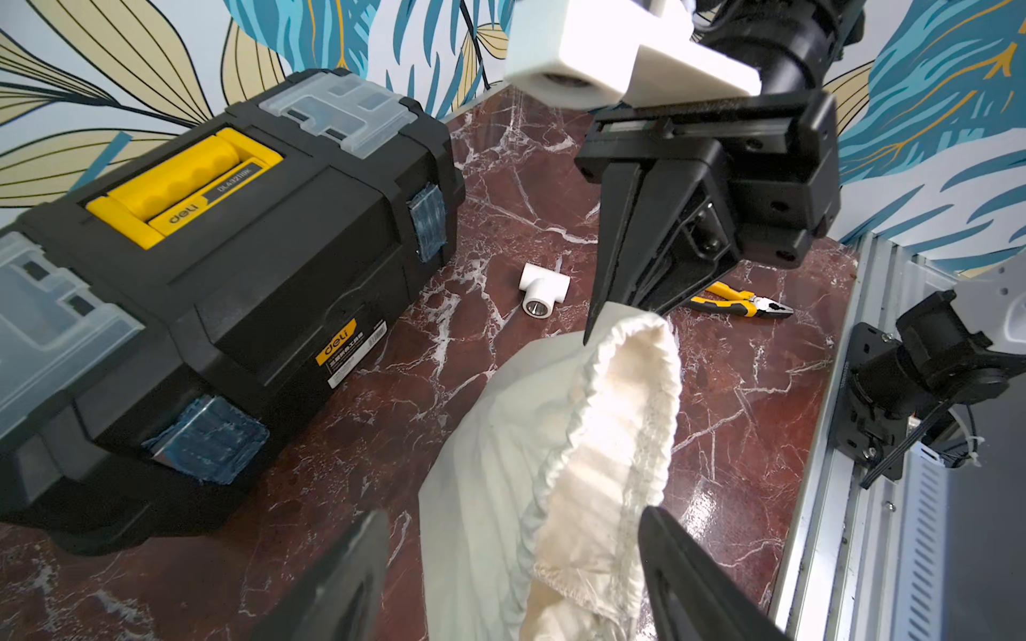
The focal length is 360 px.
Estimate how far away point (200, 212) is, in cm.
27.3
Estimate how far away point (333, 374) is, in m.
0.365
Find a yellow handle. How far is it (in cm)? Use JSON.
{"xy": [177, 180], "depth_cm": 29.1}
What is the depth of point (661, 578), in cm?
8.1
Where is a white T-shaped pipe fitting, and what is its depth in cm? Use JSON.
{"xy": [544, 289], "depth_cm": 44.9}
